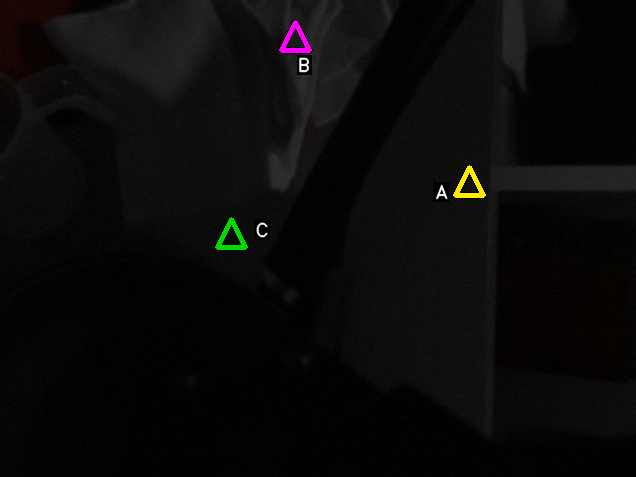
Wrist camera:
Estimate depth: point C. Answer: Around 39.3 centimetres
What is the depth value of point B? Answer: Around 36.7 centimetres
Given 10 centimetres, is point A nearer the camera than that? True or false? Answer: False
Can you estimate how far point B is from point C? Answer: Around 12.3 centimetres
